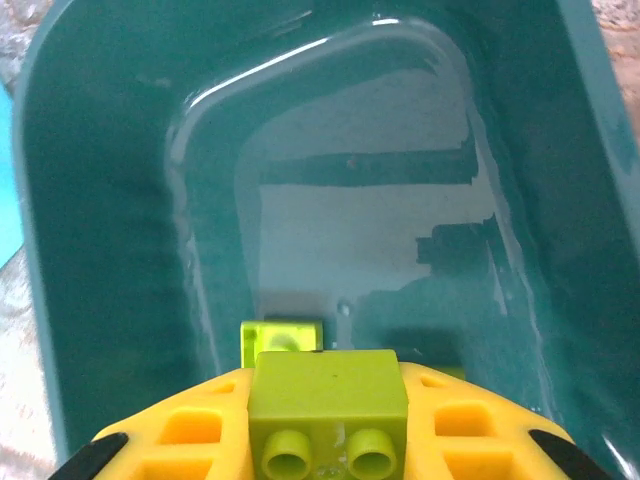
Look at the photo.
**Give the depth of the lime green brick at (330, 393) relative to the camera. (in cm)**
Roughly 7.6cm.

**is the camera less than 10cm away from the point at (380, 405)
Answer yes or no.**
Yes.

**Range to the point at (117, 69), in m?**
Roughly 0.138m.

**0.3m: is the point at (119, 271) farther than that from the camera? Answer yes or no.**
No.

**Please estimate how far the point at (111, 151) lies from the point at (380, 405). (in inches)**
Roughly 5.2in.

